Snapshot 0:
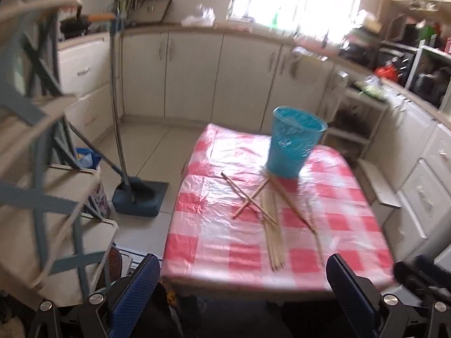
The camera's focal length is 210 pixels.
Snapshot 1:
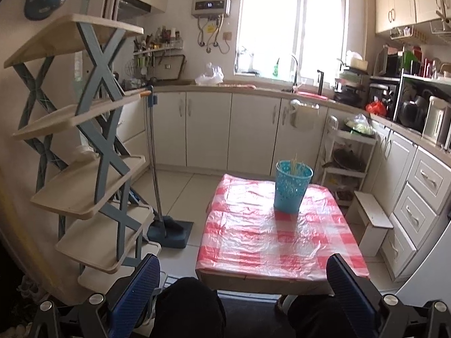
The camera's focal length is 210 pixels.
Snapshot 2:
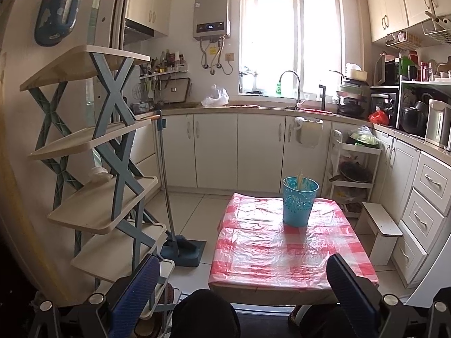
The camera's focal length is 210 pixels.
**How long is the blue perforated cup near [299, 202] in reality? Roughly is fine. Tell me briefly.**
Estimated 8 in.

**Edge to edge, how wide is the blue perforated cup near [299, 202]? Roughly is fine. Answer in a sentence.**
That'd be about 5 in.

